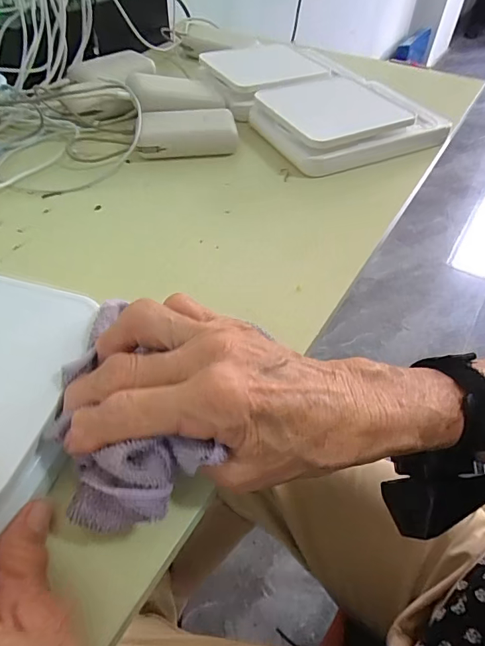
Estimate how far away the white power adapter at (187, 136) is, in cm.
45.1
